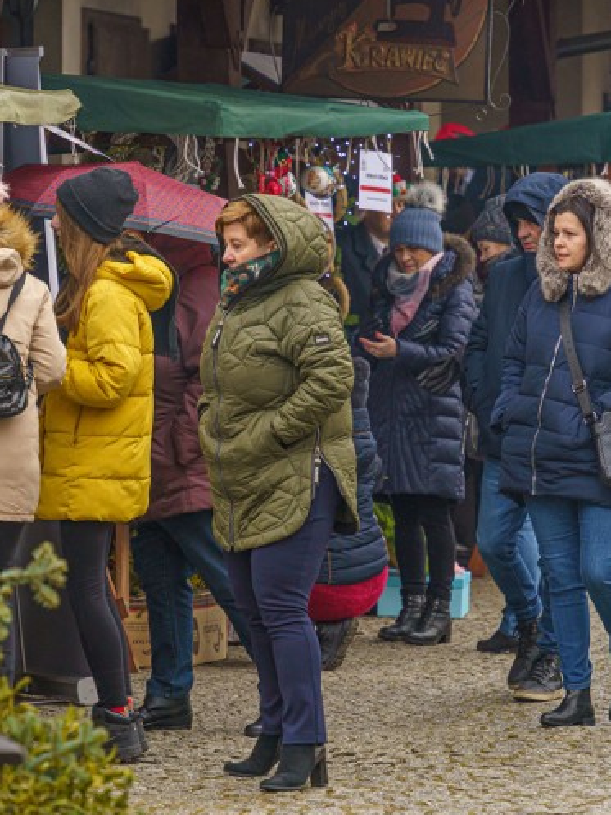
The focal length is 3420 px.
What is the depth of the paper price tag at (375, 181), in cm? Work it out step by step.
Endpoints: (377, 150), (374, 211)
Physical span ≈ 25.1 cm
Span in pixels = √((377 - 374)² + (211 - 150)²) = 61 px
Depth = focal length · physical span / span in pixels = 3420 · 25.1 / 61 = 1407.2 cm
